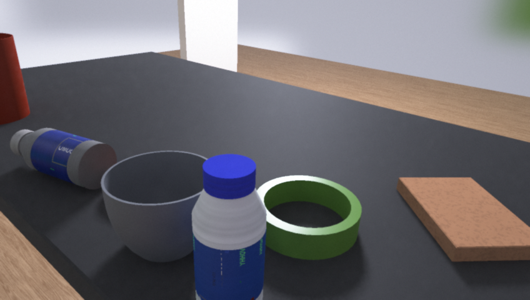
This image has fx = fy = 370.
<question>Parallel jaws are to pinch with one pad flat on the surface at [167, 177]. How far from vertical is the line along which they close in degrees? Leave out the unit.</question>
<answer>83</answer>
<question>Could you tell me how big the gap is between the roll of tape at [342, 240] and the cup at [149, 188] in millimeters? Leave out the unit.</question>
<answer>34</answer>
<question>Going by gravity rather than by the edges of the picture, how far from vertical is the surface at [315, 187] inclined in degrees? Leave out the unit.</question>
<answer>0</answer>
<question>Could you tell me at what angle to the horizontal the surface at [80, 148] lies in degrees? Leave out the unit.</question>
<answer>23</answer>
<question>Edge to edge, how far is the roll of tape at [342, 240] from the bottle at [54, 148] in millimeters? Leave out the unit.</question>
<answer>158</answer>
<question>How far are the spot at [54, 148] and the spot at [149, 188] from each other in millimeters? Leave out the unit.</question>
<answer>119</answer>
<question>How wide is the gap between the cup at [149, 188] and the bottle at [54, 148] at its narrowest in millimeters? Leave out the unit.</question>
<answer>72</answer>
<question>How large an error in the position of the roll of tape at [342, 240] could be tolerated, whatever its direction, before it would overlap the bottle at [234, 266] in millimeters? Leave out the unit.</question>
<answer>37</answer>
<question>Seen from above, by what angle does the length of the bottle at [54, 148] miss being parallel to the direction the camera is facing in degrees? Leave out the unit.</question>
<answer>65</answer>
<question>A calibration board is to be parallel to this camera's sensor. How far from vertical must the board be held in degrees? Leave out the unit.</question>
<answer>25</answer>
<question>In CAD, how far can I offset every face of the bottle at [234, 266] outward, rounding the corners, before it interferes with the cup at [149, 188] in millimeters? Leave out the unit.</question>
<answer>17</answer>
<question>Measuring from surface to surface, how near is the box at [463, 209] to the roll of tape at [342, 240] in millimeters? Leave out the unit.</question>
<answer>63</answer>
